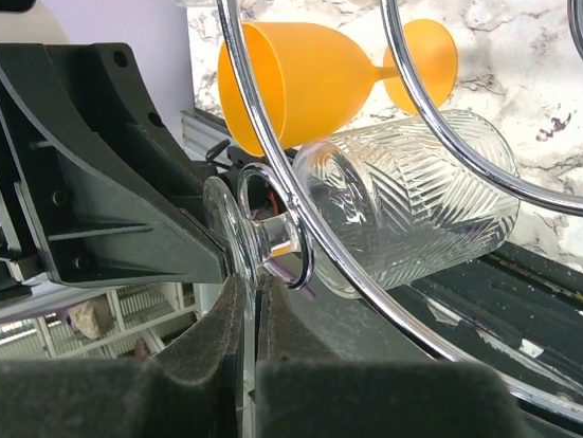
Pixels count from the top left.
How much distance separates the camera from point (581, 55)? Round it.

15 cm

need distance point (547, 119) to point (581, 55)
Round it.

15 cm

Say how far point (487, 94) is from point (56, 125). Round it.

29 cm

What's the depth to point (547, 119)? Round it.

28 cm

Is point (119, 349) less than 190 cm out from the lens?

No

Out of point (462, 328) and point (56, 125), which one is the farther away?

Point (462, 328)

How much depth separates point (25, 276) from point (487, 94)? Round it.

14 cm

